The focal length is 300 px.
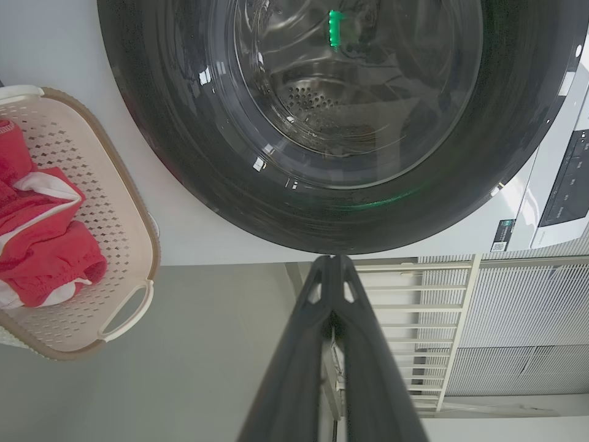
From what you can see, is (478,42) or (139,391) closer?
(478,42)

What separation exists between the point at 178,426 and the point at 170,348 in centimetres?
20.4

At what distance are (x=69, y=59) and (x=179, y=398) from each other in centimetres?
75.8

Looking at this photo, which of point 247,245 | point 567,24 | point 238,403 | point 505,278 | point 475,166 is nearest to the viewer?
point 567,24

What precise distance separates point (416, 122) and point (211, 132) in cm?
26.9

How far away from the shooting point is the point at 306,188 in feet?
1.456

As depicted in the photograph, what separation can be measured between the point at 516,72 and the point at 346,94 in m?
0.204

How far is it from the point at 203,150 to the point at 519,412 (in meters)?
3.415

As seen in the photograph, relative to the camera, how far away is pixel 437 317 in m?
2.023

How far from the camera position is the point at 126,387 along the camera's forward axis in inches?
24.59

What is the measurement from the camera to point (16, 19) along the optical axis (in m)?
0.389

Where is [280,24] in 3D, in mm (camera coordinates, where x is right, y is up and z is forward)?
(-17, 249, 392)

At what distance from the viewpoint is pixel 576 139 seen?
349mm

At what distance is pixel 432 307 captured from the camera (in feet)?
6.400

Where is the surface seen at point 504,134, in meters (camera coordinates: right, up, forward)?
(0.250, 0.105, 0.330)

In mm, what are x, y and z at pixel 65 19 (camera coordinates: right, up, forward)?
(-267, 237, 379)

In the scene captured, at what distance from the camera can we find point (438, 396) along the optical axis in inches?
93.73

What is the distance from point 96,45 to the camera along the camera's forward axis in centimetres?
39.1

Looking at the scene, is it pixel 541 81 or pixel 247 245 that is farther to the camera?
pixel 247 245

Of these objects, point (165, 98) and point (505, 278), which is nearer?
point (165, 98)

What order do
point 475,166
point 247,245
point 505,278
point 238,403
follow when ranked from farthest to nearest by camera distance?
point 505,278 > point 238,403 > point 247,245 > point 475,166

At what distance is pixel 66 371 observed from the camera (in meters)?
0.515

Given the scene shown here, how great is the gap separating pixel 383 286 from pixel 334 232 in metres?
1.711
